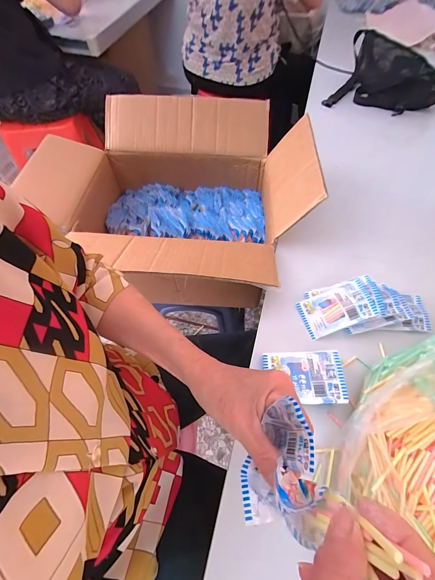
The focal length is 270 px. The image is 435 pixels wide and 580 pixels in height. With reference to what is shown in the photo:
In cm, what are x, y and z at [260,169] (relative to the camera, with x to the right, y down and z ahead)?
(10.6, -29.1, 66.6)

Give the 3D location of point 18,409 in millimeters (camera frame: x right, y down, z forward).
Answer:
(-137, 83, 193)

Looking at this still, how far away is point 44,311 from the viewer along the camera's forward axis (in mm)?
216

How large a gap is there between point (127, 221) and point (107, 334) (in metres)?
0.433

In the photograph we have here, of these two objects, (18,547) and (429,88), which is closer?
(18,547)

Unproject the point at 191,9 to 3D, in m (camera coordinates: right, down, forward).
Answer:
(-0.083, -0.939, 0.938)

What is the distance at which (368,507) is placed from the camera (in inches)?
5.12

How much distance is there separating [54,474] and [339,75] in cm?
105.9

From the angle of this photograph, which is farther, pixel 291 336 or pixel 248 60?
pixel 248 60

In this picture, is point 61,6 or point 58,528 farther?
point 61,6

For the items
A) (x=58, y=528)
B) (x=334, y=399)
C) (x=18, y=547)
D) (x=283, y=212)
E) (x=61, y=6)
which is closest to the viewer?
(x=18, y=547)

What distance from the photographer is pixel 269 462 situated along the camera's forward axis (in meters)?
0.205

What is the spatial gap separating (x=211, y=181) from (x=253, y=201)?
4.73 inches

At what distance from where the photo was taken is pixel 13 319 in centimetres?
20.0

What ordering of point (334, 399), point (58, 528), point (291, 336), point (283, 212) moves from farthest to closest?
1. point (283, 212)
2. point (291, 336)
3. point (334, 399)
4. point (58, 528)

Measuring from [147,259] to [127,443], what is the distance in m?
0.262

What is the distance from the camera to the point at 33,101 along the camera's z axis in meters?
0.966

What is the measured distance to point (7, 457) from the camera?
0.177 m

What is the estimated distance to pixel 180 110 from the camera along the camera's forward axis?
63.3 centimetres

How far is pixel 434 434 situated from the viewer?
29.5 cm

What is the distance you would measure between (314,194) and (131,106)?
0.508m

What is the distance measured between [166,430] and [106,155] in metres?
0.614

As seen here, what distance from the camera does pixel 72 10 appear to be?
87.1 cm
